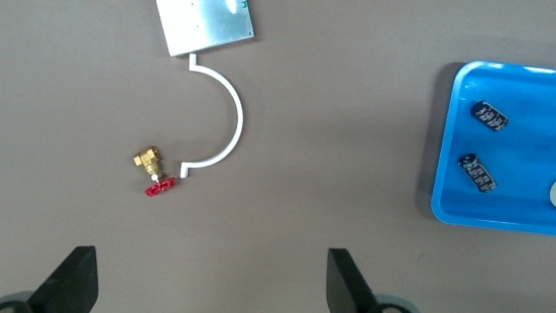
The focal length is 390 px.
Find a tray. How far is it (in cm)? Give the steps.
Position in the image: (517, 152)
Edge pixels: (492, 227), (510, 63)
Apparent size = sqrt((510 - 492)**2 + (227 - 63)**2) = 165 px
Actual size ~ 26.2 cm
Depth = focal length * actual size / apparent size = 390 * 26.2 / 165 = 61.9 cm
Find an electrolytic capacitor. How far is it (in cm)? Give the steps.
Position in the image: (469, 162)
Edge pixels: (464, 155), (490, 190)
Apparent size = sqrt((490 - 464)**2 + (190 - 155)**2) = 44 px
Actual size ~ 6.9 cm
Depth = focal length * actual size / apparent size = 390 * 6.9 / 44 = 61.2 cm
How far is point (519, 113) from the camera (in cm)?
63.2
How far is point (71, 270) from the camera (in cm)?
12.9
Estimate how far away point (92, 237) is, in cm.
66.6
